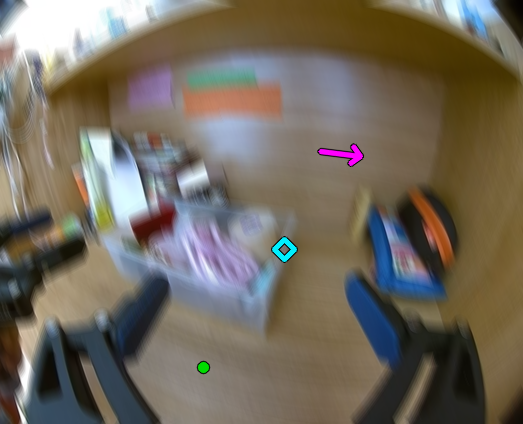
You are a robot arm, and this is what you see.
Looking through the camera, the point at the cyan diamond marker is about 243 mm away.
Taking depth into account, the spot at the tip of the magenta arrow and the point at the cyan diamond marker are 240 mm apart.
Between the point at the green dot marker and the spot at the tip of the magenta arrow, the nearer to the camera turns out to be the point at the green dot marker.
